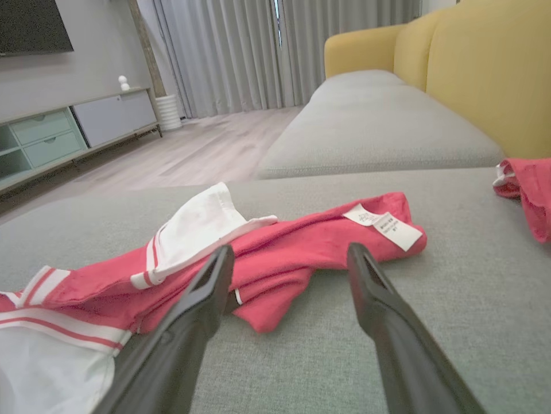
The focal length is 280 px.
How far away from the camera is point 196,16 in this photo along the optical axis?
11.515 feet

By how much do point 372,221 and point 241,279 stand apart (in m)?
0.118

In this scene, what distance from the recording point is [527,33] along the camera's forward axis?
0.540 m

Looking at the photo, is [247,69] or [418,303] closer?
[418,303]

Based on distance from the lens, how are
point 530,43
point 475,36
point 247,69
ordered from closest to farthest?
point 530,43
point 475,36
point 247,69

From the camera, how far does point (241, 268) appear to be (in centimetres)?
20.8

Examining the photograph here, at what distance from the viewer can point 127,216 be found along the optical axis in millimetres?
410

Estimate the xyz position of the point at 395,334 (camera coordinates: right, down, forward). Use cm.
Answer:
(3.0, 3.2, 6.6)

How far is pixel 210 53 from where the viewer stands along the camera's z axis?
3.664 metres

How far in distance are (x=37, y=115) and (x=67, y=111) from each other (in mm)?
231

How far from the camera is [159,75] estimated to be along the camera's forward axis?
129.45 inches

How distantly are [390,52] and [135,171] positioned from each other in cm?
220.4

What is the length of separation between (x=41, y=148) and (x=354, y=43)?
8.100 feet

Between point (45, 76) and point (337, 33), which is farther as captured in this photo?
point (337, 33)

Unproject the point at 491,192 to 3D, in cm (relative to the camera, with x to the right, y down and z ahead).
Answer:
(25.0, -1.7, 31.6)

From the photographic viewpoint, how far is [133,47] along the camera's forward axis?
3.179 meters

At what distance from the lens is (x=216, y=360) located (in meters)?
0.184

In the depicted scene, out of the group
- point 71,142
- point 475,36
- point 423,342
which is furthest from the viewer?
point 71,142

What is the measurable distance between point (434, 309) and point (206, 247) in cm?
17.5

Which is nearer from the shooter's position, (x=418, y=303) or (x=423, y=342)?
(x=423, y=342)

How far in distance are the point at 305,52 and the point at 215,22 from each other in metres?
1.124

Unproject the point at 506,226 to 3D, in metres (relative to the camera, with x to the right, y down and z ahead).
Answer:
(0.218, 0.018, 0.254)

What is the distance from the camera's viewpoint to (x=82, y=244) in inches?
13.91
